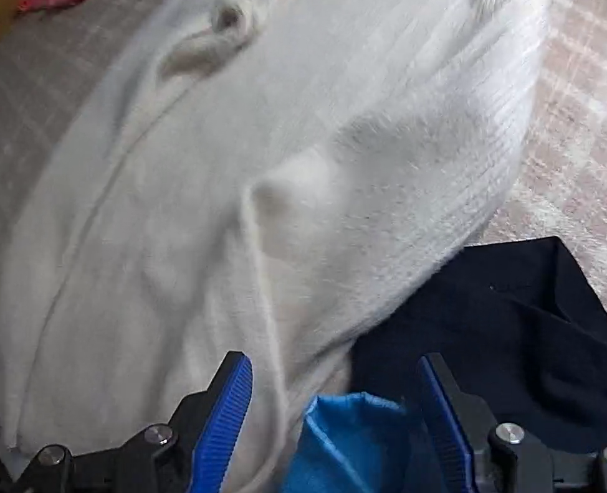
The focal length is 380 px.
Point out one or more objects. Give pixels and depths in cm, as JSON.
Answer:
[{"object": "dark navy garment", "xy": [519, 344], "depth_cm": 14.0}]

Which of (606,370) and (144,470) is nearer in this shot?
(144,470)

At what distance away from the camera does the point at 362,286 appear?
0.161 meters

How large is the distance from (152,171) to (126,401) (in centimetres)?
13.6

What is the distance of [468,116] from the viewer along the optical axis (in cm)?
15.4

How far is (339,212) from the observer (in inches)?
6.70

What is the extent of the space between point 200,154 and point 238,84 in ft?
0.167

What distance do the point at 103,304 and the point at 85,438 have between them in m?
0.089

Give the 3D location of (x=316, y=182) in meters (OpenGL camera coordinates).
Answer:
(0.006, 0.030, -0.177)

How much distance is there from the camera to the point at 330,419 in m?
0.115

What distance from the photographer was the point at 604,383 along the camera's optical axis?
0.118 meters

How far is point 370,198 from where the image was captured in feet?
0.545

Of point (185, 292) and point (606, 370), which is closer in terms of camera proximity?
point (606, 370)

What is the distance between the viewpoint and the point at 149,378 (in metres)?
0.187

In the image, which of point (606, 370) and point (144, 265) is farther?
point (144, 265)

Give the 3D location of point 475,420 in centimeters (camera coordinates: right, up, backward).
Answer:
(4.0, -4.1, -7.6)

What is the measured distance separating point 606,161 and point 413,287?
5.06 inches

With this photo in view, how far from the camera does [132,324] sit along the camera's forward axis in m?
0.196
